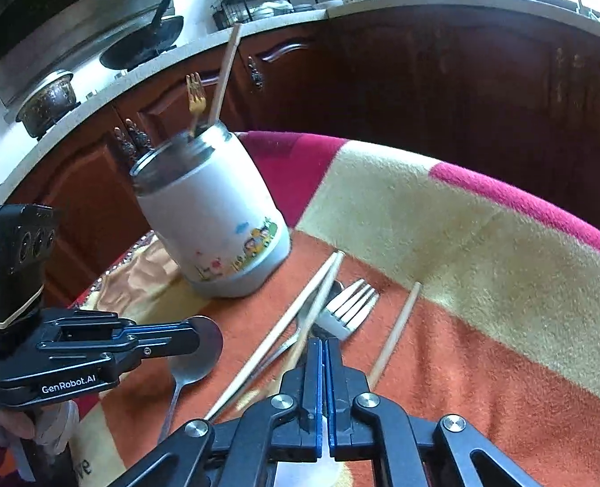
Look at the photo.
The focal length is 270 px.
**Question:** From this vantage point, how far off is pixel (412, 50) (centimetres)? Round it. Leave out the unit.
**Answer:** 66

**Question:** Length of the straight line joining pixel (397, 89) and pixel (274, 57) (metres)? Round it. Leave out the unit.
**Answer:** 0.43

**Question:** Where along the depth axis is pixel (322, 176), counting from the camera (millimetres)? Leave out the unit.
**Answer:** 260

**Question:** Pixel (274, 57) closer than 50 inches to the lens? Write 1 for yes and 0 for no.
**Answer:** 1

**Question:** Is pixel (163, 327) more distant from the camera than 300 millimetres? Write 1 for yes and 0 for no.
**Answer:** 0

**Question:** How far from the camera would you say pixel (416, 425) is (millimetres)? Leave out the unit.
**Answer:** 65

